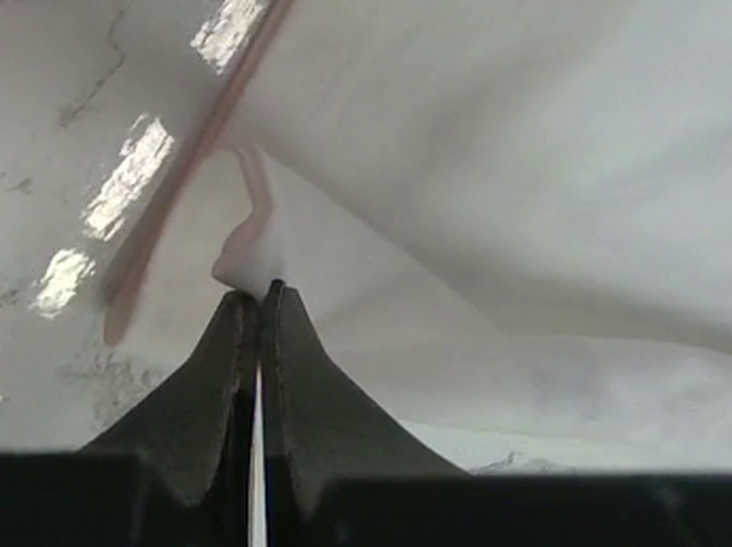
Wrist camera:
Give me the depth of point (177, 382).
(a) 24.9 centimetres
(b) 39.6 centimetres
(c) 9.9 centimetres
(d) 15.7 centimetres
c
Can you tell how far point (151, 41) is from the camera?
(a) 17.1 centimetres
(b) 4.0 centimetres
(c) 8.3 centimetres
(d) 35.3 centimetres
a
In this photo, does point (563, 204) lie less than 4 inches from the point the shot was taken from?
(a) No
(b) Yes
a
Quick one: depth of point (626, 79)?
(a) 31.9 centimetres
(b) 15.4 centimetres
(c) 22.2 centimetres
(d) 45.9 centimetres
c
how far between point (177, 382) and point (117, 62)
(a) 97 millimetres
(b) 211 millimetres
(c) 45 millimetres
a
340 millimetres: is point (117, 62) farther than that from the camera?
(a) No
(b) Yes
a
